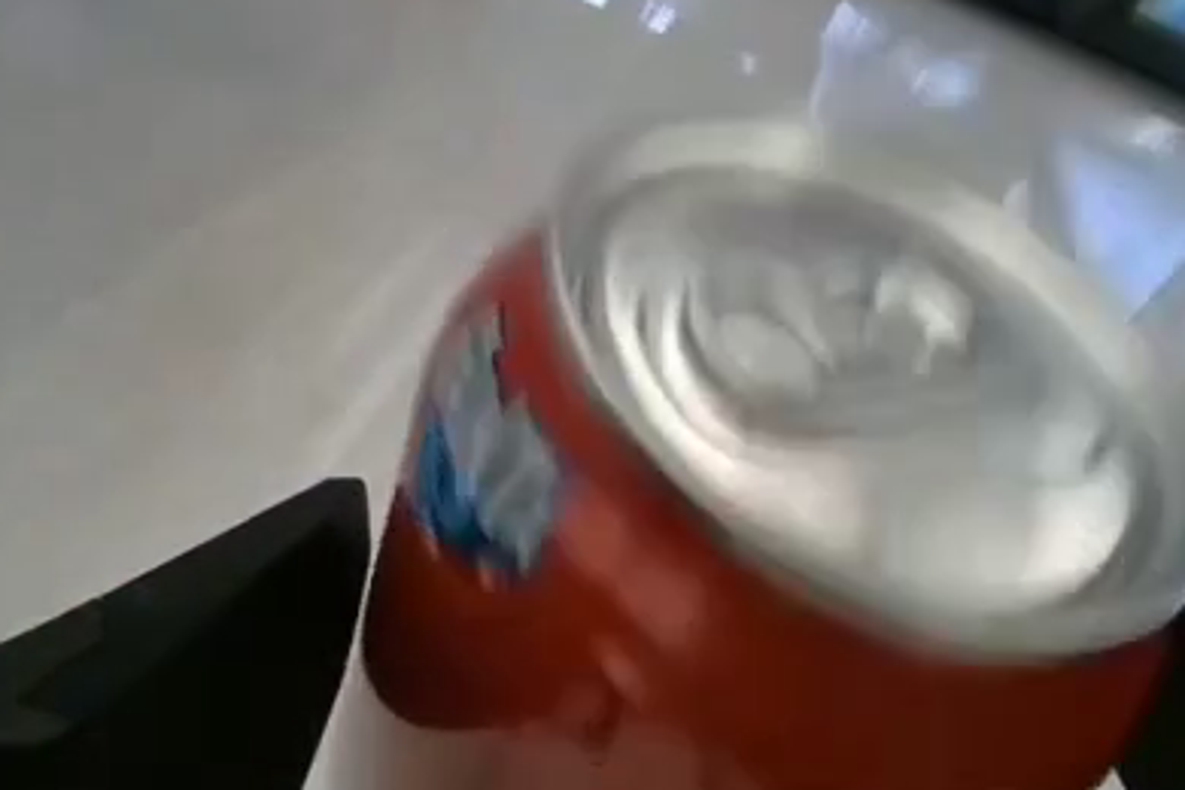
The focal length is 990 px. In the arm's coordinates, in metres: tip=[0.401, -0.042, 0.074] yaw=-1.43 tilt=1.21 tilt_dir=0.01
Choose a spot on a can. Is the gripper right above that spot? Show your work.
Can: pixel (803, 539)
Where the gripper would land: (689, 519)
Error right in the image ≈ -0.006 m (measured parallel to the ground, though from here the point appears right of the landing spot)
Error up in the image ≈ -0.027 m
Image right, in the arm's axes = (cos(yaw), sin(yaw)) = (cos(-1.43), sin(-1.43)) = (0.140, -0.990)
Image up, in the arm's axes = (-sin(yaw), cos(yaw)) = (0.990, 0.140)
Move = error right · image right + error up · image up = -0.006 · (0.140, -0.990) + (-0.027) · (0.990, 0.140) = (-0.028, 0.002) m
New position = tip + move = (0.401, -0.042) + (-0.028, 0.002) = (0.373, -0.040) m
Length of the move = √((-0.028)² + 0.002²) = 0.028 m
Lined up (within 0.02 m)? 0.028 ≥ 0.02, so no
